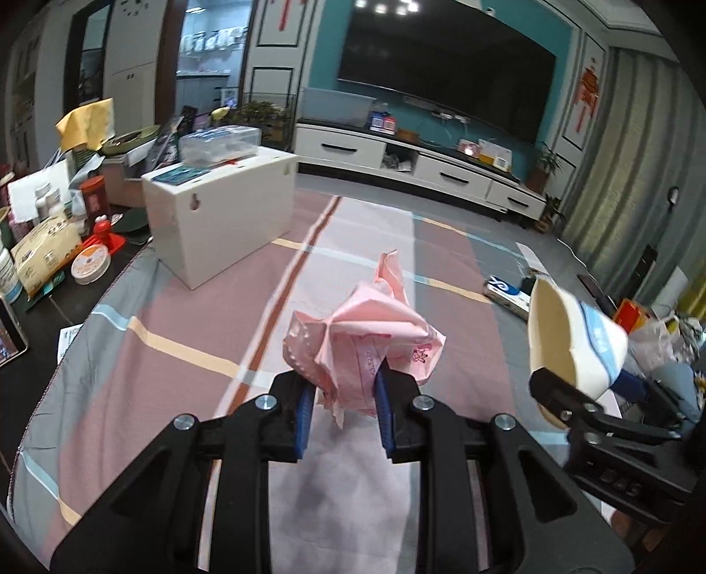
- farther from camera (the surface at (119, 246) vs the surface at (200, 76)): the surface at (200, 76)
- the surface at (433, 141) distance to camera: 1.8 m
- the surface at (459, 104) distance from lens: 1.6 m
